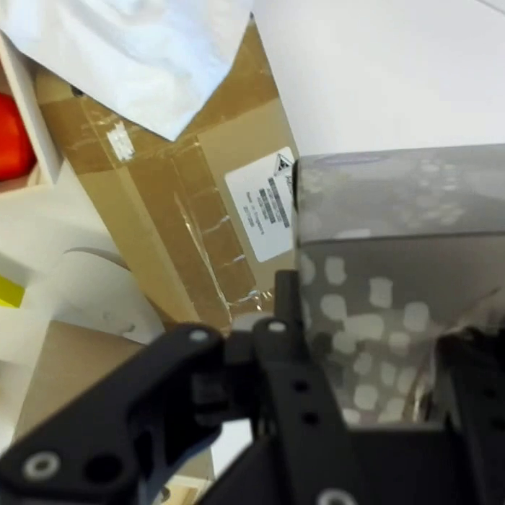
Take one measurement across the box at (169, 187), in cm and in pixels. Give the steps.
True span: about 14.6 cm
Edges: (98, 211), (294, 147)
Span in the image = sqrt((294 - 98)^2 + (211 - 147)^2) = 206 px
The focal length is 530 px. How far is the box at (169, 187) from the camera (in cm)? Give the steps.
Depth = focal length * true span / span in the image = 530 * 14.6 / 206 = 37.6 cm
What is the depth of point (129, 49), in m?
0.302
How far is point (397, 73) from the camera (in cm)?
38.3
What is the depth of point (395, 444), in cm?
9.1
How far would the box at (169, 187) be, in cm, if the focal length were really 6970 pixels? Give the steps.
Depth = focal length * true span / span in the image = 6970 * 14.6 / 206 = 494.0 cm
